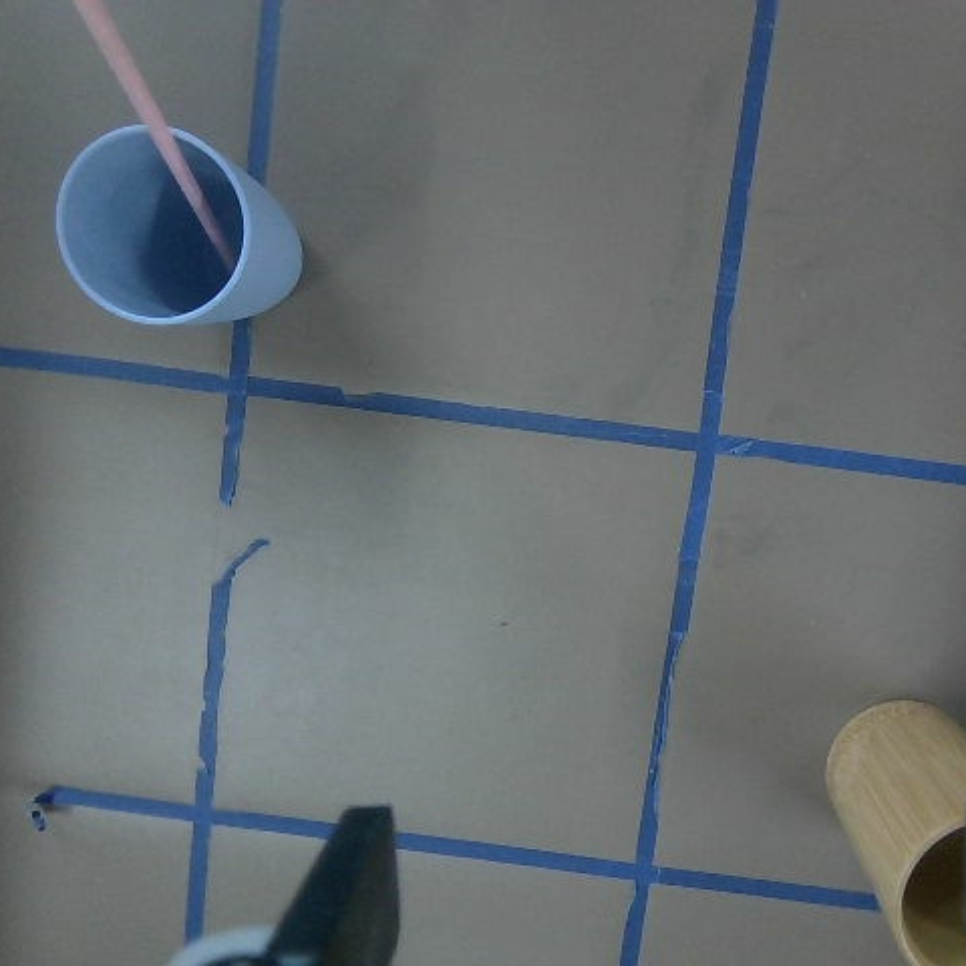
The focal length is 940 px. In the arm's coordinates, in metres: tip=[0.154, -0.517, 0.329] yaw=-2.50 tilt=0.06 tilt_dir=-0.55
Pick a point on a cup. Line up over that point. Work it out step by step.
Cup: pixel (133, 242)
Spot straight below the gripper: (644, 555)
Gap right in the picture ≈ -0.228 m
Gap up in the picture ≈ 0.156 m
Picture right, in the arm's axes = (cos(yaw), sin(yaw)) = (cos(-2.50), sin(-2.50)) = (-0.801, -0.598)
Picture up, in the arm's axes = (-sin(yaw), cos(yaw)) = (0.598, -0.801)
Move = gap right × picture right + gap up × picture up = -0.228 × (-0.801, -0.598) + 0.156 × (0.598, -0.801) = (0.276, 0.011) m
Goal = tip + move = (0.154, -0.517) + (0.276, 0.011) = (0.430, -0.506) m
Length of the move = √(0.276² + 0.011²) = 0.276 m
Lined up to begin with (within 0.02 m)? 0.276 ≥ 0.02, so no
